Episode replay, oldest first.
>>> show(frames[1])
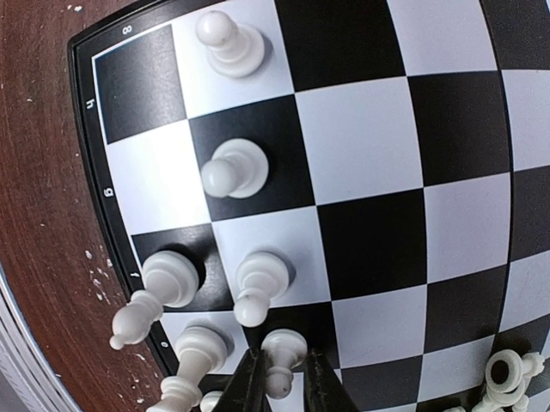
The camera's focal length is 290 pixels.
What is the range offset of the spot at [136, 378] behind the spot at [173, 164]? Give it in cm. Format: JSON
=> {"answer_cm": 5.3}
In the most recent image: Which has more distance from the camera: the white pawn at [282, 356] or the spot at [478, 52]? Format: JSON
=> {"answer": "white pawn at [282, 356]"}
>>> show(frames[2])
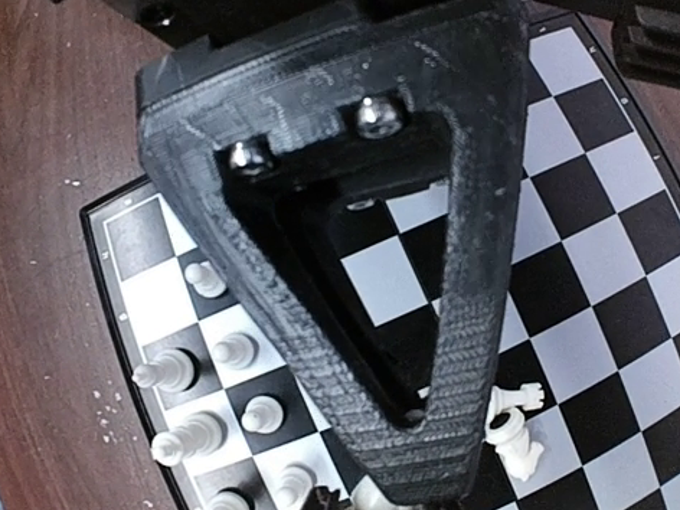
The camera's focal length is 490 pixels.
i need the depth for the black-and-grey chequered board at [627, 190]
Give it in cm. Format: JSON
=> {"answer_cm": 19.7}
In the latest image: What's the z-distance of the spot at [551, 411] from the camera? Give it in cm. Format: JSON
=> {"answer_cm": 18.6}
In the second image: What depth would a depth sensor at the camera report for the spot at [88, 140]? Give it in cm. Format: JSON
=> {"answer_cm": 25.2}
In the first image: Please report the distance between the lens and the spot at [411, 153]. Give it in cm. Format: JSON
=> {"answer_cm": 7.4}
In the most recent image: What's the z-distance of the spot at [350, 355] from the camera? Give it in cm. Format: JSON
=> {"answer_cm": 8.0}
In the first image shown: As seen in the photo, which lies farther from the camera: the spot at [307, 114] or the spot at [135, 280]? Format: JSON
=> {"answer": "spot at [135, 280]"}
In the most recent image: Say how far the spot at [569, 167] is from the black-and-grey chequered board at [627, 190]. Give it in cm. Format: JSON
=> {"answer_cm": 3.1}
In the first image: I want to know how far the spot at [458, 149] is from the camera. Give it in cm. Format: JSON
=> {"answer_cm": 7.2}
